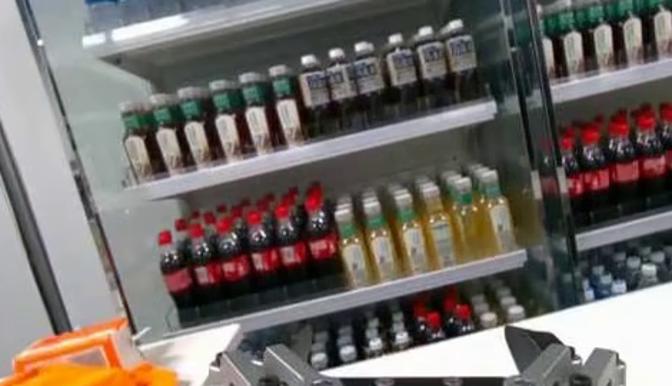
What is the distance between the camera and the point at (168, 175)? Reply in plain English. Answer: Close to 1164 mm.
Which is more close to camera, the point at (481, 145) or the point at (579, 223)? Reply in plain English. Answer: The point at (579, 223) is closer to the camera.
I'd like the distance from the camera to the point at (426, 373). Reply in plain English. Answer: Close to 545 mm.
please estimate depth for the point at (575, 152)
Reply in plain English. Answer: About 1106 mm.
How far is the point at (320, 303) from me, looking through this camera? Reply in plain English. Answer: 1116 mm or so.
